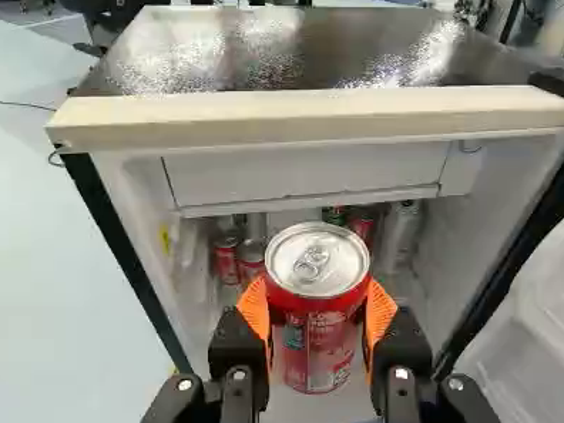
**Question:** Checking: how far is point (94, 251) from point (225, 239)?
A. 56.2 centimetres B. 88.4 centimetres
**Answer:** B.

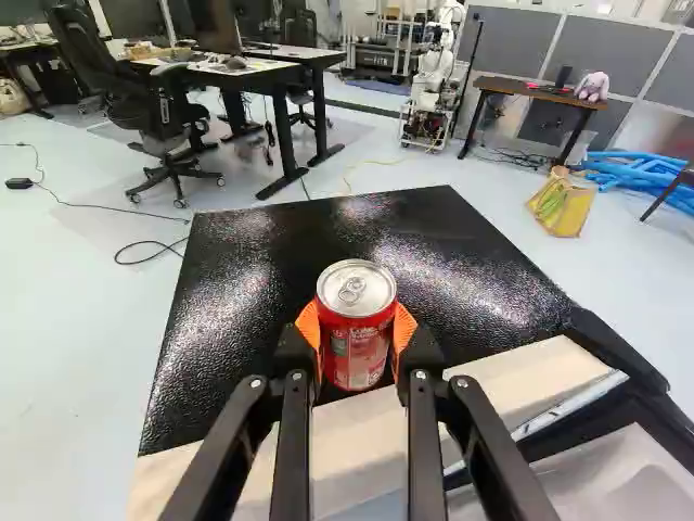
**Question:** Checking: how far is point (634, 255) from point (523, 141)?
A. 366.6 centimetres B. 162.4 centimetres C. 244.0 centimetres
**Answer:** B.

